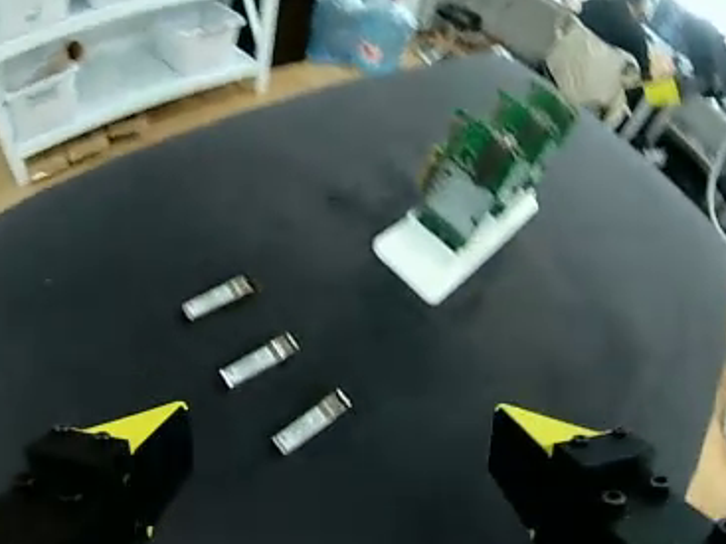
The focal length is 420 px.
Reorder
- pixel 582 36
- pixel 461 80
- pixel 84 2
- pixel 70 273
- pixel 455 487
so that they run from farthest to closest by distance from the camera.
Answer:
pixel 582 36 > pixel 84 2 > pixel 461 80 > pixel 70 273 > pixel 455 487

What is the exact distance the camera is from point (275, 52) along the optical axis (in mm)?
1839

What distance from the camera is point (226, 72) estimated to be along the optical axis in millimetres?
1560

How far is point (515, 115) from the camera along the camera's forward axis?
1.084ft

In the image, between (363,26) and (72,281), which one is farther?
(363,26)

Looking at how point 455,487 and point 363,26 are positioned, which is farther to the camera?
point 363,26

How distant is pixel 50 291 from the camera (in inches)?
11.03

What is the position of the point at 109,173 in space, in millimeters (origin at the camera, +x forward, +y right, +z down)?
(368, -264, -102)

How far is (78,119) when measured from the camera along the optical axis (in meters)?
1.19

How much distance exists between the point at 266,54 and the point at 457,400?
1750mm

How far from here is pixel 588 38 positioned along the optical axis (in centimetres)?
152.1

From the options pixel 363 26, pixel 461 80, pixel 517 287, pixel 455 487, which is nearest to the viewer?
pixel 455 487

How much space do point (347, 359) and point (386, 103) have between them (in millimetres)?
384

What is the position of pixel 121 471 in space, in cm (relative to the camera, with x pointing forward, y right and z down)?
(6.4, -4.6, 3.9)

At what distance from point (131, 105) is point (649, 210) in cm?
165.6

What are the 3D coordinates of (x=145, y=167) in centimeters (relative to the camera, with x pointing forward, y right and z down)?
(38.4, -22.7, -10.9)

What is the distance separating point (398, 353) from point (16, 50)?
1402 millimetres

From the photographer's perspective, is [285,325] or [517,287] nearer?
[285,325]

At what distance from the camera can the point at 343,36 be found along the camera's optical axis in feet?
6.39

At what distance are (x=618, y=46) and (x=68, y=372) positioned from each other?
7.375 feet

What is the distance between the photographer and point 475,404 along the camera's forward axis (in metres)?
0.32

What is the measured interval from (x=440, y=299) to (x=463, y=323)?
30 mm

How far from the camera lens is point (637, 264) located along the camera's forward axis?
0.48 meters
